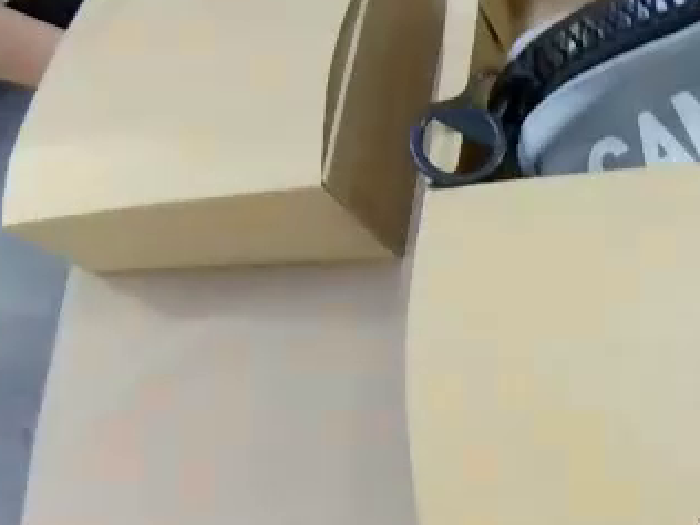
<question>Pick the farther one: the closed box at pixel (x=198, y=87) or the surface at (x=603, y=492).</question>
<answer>closed box at pixel (x=198, y=87)</answer>
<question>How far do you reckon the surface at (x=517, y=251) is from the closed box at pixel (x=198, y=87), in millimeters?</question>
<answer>209</answer>
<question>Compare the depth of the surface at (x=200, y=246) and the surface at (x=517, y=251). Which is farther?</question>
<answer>surface at (x=200, y=246)</answer>
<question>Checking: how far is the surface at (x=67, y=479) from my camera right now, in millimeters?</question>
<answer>493</answer>
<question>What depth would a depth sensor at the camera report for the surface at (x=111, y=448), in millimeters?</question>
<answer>483</answer>
